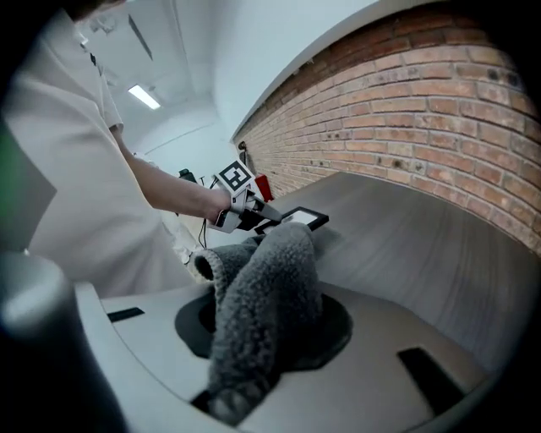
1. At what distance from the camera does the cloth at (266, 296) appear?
61 mm.
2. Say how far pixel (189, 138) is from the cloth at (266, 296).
4564 mm.
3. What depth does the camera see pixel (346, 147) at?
605 mm.
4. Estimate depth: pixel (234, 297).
61 mm.
